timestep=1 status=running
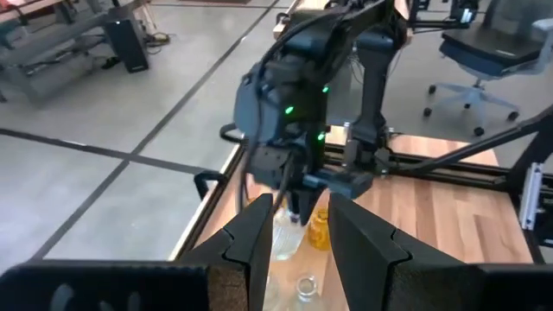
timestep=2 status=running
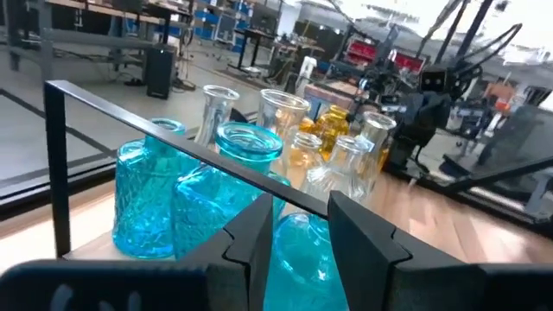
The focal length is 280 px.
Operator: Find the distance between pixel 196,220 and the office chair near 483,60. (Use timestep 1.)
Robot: About 2.13 meters
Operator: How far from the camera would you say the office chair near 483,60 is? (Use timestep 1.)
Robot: About 1.87 meters
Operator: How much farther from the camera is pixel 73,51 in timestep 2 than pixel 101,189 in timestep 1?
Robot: 1.24 meters
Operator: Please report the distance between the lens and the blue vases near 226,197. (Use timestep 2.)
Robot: About 0.18 meters
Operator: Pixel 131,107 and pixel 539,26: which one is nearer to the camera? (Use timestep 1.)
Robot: Pixel 539,26
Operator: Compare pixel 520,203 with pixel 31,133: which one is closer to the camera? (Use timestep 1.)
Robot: Pixel 520,203
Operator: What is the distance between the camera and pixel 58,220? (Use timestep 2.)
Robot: About 0.21 meters
